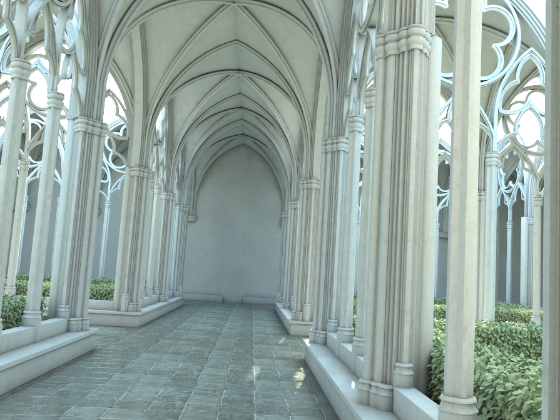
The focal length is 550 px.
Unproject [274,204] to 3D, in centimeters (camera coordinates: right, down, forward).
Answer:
(-28, -25, 2753)

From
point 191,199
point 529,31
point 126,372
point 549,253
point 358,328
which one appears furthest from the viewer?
point 191,199

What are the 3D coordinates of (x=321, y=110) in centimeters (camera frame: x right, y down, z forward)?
(111, -263, 1463)

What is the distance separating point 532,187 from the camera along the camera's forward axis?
64.8ft

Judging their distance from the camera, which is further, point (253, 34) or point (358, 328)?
point (253, 34)

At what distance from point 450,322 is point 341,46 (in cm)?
743

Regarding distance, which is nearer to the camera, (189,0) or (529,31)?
(529,31)

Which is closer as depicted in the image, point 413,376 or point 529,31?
point 413,376

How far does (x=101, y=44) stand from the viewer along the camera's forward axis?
1012 centimetres

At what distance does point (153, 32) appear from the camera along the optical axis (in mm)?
13777

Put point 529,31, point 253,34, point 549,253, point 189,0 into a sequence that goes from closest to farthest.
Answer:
point 549,253 → point 529,31 → point 189,0 → point 253,34

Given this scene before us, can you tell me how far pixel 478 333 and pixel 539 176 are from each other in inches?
316

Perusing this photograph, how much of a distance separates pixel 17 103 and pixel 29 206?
21593 millimetres

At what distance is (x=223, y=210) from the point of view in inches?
1078

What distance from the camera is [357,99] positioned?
871 centimetres

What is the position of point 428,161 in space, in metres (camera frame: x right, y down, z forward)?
(1.49, -0.49, 5.51)

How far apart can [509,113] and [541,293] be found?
19.1m

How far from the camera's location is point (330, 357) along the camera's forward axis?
8.27 meters

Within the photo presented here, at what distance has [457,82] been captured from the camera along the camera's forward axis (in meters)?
3.99

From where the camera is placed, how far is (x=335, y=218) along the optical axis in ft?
32.5

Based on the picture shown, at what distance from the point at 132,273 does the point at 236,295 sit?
13.1 m

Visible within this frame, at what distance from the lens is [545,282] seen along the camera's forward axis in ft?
6.86

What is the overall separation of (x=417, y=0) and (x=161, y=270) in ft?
48.7
